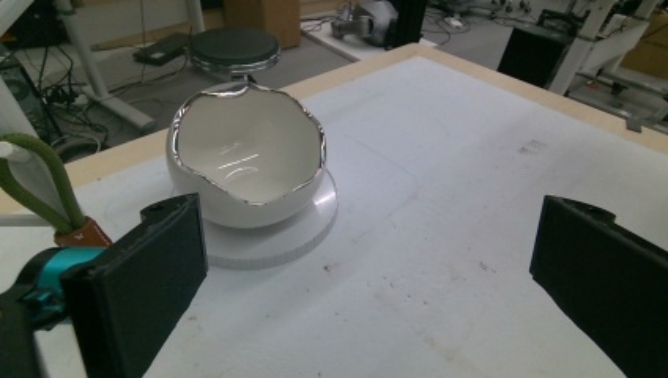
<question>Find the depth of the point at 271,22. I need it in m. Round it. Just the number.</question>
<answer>2.19</answer>
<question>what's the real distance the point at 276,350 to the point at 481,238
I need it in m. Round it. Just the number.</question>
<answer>0.22</answer>
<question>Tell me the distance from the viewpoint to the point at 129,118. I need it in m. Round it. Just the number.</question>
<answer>1.44</answer>
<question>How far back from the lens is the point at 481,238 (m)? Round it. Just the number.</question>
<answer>0.34</answer>
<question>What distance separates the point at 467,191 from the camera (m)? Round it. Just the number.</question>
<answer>0.39</answer>
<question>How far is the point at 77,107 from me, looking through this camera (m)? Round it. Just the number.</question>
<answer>1.58</answer>
